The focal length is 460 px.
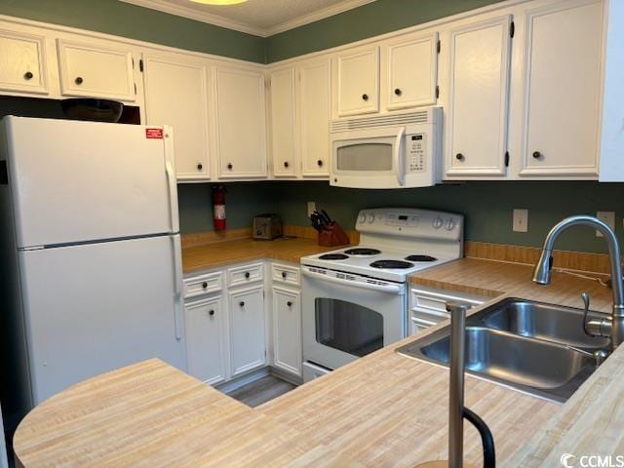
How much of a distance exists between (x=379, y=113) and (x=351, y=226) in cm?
94

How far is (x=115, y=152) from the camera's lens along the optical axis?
226 centimetres

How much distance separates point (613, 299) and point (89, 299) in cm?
215

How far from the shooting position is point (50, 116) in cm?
271

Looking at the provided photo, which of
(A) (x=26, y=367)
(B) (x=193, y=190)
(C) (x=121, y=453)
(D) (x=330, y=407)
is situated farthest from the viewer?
(B) (x=193, y=190)

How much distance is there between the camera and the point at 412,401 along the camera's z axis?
3.49 feet

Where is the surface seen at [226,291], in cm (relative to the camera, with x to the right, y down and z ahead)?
(-55, 37, 295)

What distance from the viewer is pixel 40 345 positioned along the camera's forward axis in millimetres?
2104

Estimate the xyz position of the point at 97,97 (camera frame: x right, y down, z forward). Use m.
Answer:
(-1.22, -0.77, 2.60)

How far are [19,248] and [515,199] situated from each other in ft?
8.21

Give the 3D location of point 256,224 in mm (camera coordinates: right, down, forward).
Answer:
(-449, -75, 3715)

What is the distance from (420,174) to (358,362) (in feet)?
4.81

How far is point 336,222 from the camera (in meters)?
3.43

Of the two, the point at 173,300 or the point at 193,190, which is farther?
the point at 193,190

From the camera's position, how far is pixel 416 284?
2.30 metres

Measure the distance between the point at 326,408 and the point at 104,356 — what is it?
5.49ft

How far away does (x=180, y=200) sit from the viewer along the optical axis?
3.35m

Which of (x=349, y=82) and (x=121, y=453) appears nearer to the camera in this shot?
(x=121, y=453)

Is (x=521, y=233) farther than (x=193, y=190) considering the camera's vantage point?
No

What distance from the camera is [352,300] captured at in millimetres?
2578

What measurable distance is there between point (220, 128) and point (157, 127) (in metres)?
0.83

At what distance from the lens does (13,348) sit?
2297 millimetres

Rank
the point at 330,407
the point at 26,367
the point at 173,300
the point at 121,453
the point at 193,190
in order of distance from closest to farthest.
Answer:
the point at 121,453 < the point at 330,407 < the point at 26,367 < the point at 173,300 < the point at 193,190
